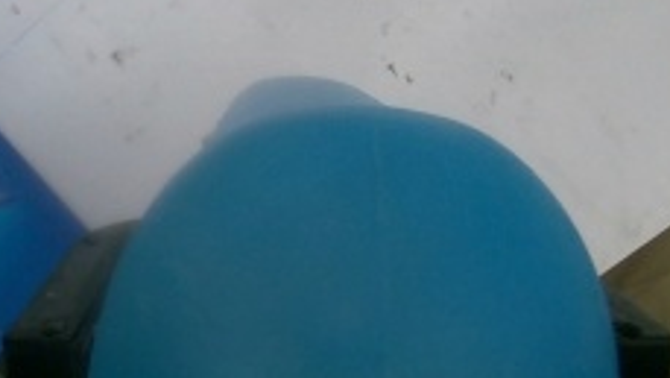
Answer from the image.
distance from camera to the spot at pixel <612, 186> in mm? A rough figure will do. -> 356 millimetres.
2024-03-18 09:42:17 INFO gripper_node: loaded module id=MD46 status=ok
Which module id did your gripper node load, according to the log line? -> MD46
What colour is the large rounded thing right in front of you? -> It is blue.
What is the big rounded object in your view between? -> It is between the dark gripper parts at the left and right edges.
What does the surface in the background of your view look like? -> A whitish surface with dark specks
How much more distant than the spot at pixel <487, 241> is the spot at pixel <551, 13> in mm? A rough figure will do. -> 265 millimetres.
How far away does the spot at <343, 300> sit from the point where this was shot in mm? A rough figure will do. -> 68 millimetres.
